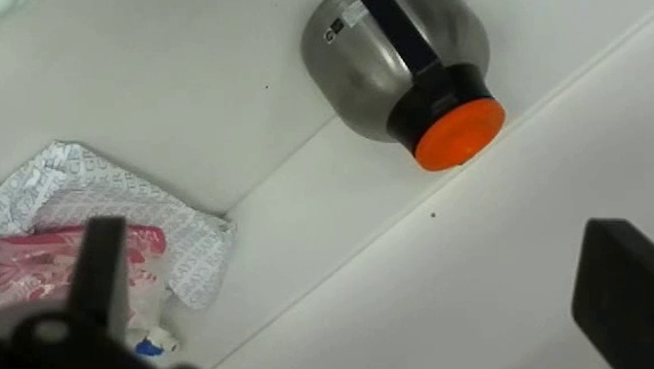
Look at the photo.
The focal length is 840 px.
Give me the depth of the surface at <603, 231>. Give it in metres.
0.161m

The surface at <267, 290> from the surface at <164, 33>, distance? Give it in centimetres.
38.3cm

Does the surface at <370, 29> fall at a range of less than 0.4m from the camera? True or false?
false

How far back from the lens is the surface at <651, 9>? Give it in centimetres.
85.3cm

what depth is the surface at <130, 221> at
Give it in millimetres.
902mm

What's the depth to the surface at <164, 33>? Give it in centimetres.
76.3cm

